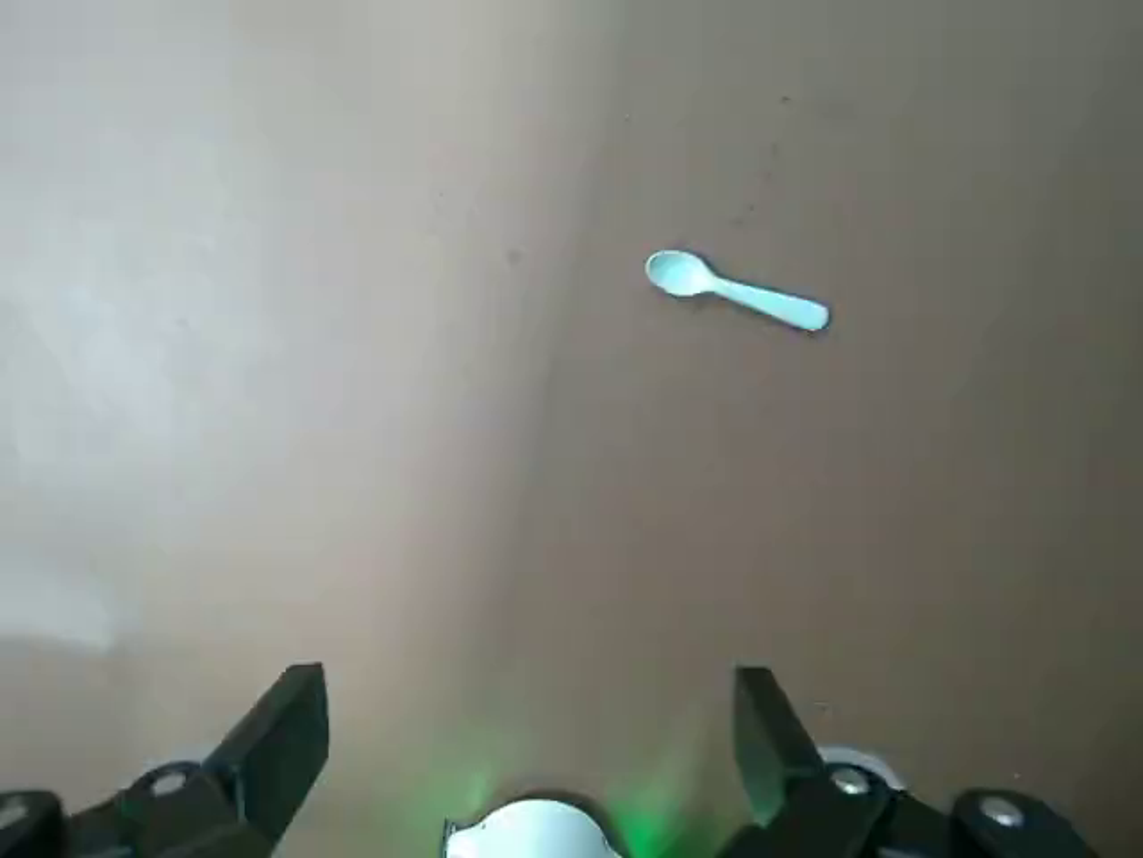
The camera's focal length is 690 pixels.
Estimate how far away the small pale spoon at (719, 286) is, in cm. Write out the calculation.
True size ≈ 16.1 cm
Edges: (645, 262), (828, 323)
Apparent size = √((828 − 645)² + (323 − 262)²) = 193 px
Distance = focal length × true size ÷ apparent size = 690 × 16.1 ÷ 193 = 57.6 cm
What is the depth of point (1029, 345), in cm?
58.2
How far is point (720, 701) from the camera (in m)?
0.668
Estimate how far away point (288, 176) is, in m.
0.543
